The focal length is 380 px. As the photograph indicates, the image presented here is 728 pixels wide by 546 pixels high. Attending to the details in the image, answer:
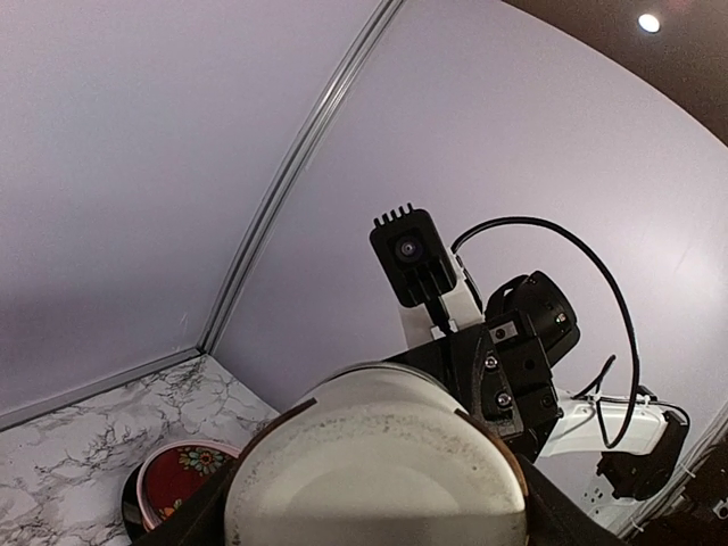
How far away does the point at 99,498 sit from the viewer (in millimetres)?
348

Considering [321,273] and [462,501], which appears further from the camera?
[321,273]

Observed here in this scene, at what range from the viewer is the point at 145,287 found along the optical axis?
54.6 centimetres

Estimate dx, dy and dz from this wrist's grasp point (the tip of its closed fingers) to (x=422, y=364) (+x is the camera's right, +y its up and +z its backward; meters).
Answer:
(0.027, 0.008, -0.112)

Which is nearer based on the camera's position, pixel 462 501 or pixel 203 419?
pixel 462 501

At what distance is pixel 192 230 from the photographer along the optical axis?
0.586m

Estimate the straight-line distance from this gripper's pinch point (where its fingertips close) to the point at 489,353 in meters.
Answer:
0.113

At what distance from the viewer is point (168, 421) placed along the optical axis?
54.6cm

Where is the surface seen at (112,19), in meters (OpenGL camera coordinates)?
(-0.259, 0.262, -0.262)

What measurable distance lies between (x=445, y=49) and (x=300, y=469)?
0.752 m

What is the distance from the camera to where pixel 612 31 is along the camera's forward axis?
1393mm

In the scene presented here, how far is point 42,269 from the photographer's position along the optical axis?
13.62 inches

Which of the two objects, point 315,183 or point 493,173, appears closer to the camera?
point 493,173

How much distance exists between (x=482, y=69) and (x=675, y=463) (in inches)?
27.16

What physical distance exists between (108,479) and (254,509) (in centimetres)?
50.6

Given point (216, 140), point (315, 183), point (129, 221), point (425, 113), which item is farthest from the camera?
point (315, 183)

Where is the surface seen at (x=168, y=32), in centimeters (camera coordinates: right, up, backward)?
(-22.9, 28.2, -33.1)

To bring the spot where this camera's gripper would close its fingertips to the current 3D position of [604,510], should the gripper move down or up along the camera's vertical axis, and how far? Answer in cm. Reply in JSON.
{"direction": "down", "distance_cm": 24.2}

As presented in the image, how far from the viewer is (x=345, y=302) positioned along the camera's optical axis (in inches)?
28.49

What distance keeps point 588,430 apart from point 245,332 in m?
0.682

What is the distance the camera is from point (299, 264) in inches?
29.30

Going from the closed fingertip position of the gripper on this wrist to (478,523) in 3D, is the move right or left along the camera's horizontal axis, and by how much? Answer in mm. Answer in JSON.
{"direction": "right", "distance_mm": 20}

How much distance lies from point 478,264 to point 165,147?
52.8 cm

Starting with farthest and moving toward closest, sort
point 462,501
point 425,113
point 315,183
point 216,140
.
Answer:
point 315,183 > point 425,113 > point 216,140 > point 462,501

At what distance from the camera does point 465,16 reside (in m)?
0.610

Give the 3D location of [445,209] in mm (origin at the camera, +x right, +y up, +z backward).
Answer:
(131, 125, -659)

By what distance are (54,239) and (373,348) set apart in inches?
22.01
